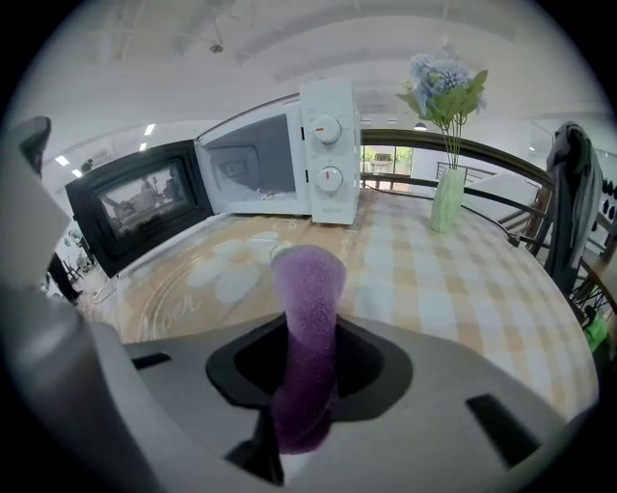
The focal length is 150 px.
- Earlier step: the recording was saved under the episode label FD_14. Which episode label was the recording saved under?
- FD_14
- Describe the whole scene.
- A wide-angle view looks past a gripper holding a fuzzy purple object toward a table covered with a checked, floral cloth. A white microwave with its door open stands on the table, with a pale green vase of blue flowers to its right. Behind are a railing, dark clothing hanging at the right, and a bright room with white walls and ceiling.
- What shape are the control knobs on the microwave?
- The knobs are round.
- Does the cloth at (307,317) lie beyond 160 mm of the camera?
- no
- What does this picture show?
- A gripper holds a fuzzy purple object over a table with an open white microwave and a vase of flowers on it.
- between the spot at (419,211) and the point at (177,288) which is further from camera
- It's the spot at (419,211).
